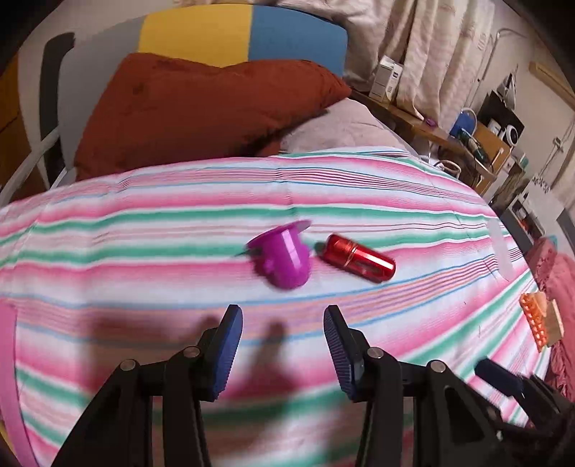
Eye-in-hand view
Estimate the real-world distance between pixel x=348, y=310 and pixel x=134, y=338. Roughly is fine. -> Approx. 17 cm
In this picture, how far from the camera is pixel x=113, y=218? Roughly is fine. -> Approx. 18 cm
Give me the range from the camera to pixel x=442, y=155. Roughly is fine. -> Approx. 87 cm
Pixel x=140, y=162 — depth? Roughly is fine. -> Approx. 29 cm
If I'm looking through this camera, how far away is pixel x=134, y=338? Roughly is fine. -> Approx. 12 cm
